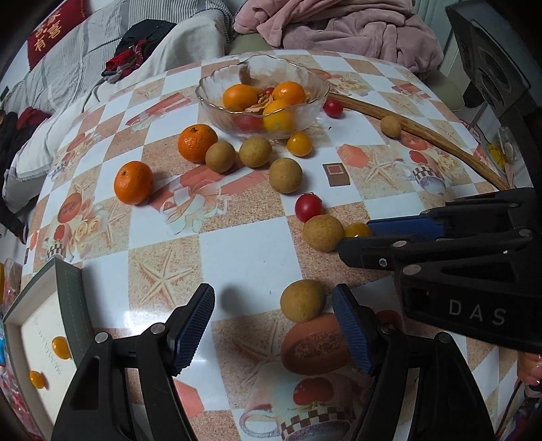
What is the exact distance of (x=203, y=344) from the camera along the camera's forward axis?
0.116m

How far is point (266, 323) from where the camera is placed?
0.122 metres

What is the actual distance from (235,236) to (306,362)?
98 mm

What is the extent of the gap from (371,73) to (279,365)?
1.438 feet

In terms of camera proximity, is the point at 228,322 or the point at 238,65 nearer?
the point at 228,322

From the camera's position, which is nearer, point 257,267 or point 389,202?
point 257,267

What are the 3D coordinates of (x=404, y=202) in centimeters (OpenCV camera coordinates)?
(11.7, -2.6, 15.9)

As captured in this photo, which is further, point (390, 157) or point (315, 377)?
point (390, 157)

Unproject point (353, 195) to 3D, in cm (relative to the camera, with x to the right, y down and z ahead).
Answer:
(6.6, -2.9, 16.0)

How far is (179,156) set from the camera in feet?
0.595

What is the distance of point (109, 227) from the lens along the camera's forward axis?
15.0 cm

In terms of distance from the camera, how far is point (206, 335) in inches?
4.66

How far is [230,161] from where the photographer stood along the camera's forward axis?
0.159 meters

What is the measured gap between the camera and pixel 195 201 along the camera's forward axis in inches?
6.24

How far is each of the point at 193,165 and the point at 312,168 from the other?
10.7 cm

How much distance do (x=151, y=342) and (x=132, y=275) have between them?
0.092 m

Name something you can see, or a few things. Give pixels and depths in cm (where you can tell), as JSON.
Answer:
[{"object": "glass bowl", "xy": [217, 102]}, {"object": "shallow tray", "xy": [37, 326]}, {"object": "yellow tomato", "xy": [299, 143], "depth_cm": 16.4}]

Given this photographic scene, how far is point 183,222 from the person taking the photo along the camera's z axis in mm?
151
